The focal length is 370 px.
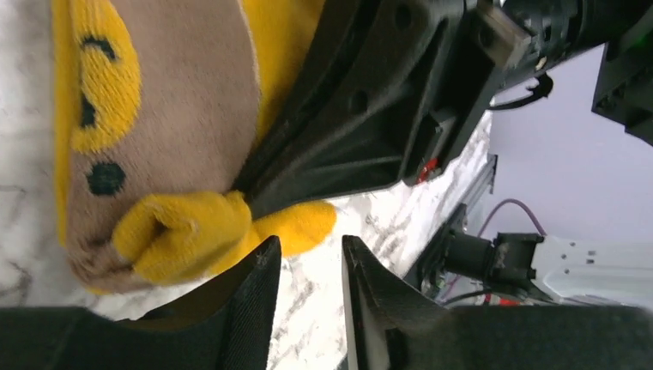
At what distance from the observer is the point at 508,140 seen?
0.73 meters

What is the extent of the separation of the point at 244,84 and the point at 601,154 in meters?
0.71

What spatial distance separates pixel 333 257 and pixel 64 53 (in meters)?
0.22

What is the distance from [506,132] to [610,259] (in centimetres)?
38.8

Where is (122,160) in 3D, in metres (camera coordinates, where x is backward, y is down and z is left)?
(-0.118, -0.008, 0.065)

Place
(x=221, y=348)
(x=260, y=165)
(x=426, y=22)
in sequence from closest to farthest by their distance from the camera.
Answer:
(x=221, y=348), (x=426, y=22), (x=260, y=165)

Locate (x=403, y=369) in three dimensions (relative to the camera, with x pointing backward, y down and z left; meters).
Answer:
(-0.047, 0.024, -0.010)

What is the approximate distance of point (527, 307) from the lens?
34 millimetres

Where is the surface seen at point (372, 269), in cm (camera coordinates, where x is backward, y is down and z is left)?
(-10.3, 2.4, -1.3)

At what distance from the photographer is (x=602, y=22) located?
0.16 m

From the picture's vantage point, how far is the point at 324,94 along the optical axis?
152 millimetres

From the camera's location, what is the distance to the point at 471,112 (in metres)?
0.14

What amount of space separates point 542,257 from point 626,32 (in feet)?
1.11

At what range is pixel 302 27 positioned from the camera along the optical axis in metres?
0.17

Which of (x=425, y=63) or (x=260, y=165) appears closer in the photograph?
(x=425, y=63)

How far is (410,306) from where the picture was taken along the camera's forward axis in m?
0.08

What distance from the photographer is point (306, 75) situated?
15.3 cm

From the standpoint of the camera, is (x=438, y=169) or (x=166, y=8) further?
(x=438, y=169)

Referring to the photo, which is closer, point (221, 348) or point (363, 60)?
point (221, 348)

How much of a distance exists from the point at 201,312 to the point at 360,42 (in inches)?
4.33

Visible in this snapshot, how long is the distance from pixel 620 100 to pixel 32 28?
9.06 inches

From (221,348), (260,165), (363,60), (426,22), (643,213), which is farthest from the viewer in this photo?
(643,213)

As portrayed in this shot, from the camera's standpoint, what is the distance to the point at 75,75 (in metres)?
0.11
